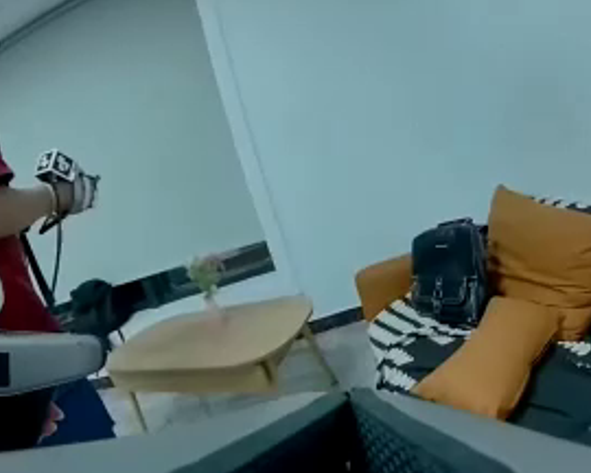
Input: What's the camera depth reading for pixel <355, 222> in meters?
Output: 1.77 m.
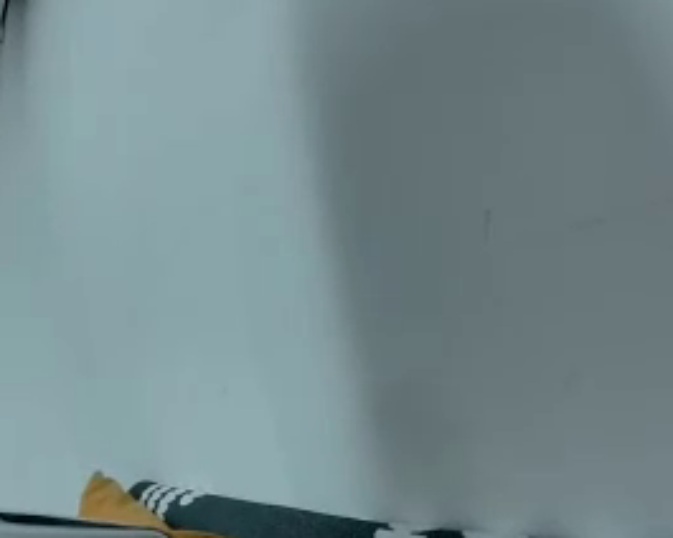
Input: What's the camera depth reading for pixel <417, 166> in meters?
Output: 0.22 m.
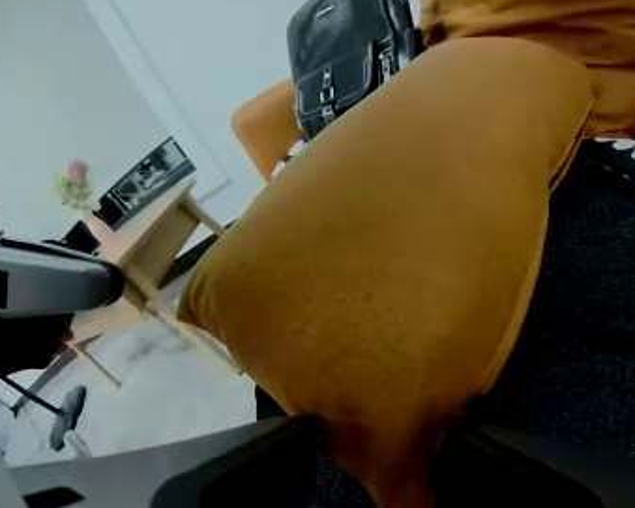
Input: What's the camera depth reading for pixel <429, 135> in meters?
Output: 0.12 m.
